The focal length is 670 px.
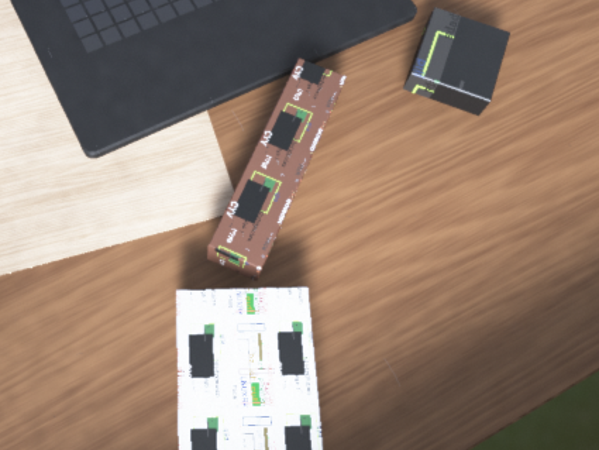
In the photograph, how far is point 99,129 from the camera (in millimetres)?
565

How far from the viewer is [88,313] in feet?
1.718

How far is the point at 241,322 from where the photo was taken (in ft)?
1.649

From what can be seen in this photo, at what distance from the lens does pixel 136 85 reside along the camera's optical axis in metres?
0.585

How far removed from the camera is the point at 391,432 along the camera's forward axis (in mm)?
532

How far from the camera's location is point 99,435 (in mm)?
496

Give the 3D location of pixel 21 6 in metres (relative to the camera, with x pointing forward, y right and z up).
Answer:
(0.595, -0.262, 0.207)

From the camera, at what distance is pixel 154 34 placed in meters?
0.606

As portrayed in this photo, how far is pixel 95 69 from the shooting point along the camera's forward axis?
0.584 m
